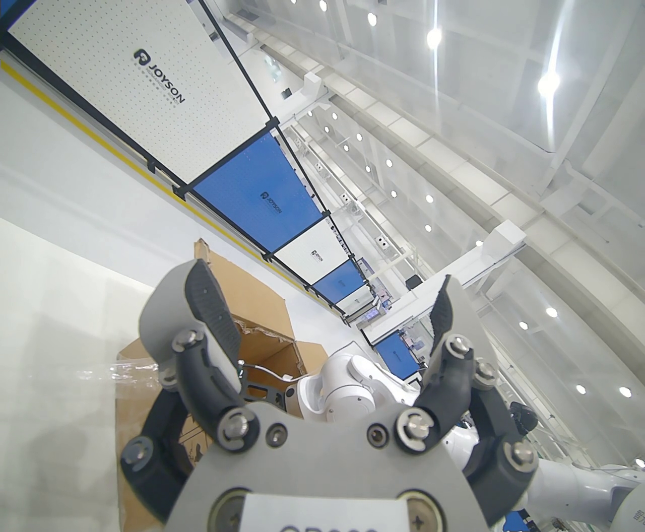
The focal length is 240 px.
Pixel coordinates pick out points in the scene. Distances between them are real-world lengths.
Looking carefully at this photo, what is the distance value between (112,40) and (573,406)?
13516 mm

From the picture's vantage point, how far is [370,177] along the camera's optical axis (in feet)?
36.247

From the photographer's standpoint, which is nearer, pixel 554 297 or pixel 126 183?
pixel 126 183

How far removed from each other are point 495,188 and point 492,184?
18.9 cm

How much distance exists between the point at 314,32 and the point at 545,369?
16794 mm

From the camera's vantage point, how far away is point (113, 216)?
4.413 feet

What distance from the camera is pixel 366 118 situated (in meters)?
10.513

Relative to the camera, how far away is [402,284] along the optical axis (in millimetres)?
9794

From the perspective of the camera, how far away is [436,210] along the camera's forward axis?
32.169 ft

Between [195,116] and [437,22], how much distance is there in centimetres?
872.1

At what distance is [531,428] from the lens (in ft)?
5.190

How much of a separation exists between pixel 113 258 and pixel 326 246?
122.98 inches

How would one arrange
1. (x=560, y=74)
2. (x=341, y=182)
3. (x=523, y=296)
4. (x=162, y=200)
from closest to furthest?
(x=162, y=200) < (x=560, y=74) < (x=523, y=296) < (x=341, y=182)

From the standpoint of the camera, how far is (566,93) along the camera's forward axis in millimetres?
5338

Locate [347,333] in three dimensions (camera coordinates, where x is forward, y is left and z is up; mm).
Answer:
(6173, -500, -1727)

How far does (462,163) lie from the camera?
8.607 meters

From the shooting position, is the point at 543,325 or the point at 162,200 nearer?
the point at 162,200

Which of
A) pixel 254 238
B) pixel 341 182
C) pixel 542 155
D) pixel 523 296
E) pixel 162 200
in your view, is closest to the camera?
pixel 162 200

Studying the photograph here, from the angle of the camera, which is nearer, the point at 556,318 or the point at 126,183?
the point at 126,183

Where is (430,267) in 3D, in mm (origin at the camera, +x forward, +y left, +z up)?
(9885, -4192, -31)

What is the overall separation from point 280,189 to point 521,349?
1068.7 centimetres

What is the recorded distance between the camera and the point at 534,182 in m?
7.416

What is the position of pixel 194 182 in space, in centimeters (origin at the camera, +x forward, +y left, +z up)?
(229.0, 130.8, 81.8)
